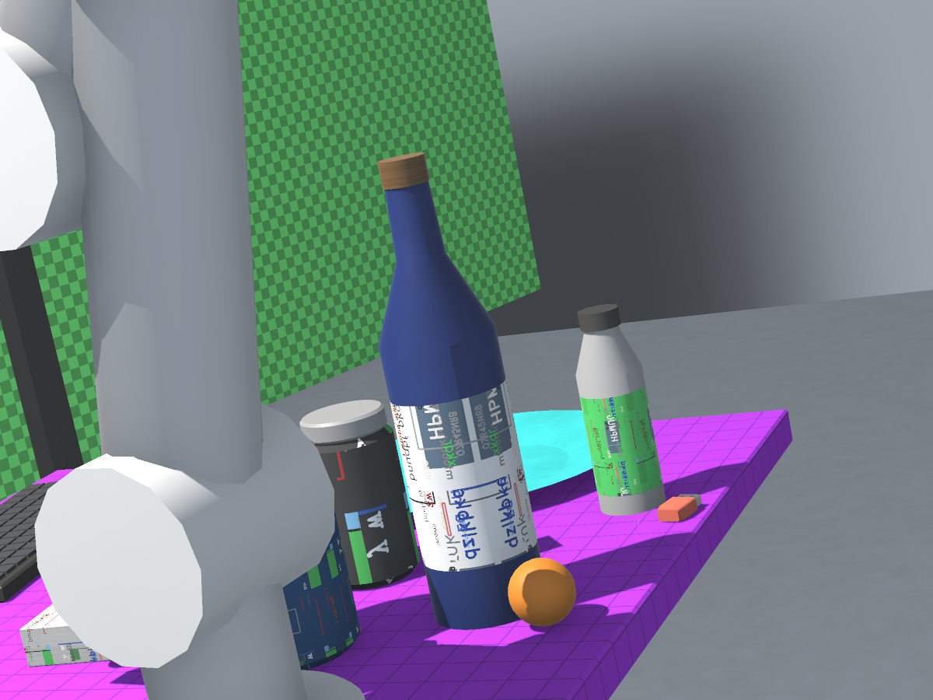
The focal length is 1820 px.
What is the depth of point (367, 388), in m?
5.952
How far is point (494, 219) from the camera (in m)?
6.916
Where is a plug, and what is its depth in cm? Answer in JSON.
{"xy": [679, 508], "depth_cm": 129.1}
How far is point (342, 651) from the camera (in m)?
1.159
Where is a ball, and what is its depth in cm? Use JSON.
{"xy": [542, 592], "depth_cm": 112.1}
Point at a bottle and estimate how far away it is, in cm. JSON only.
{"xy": [451, 416], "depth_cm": 113.2}
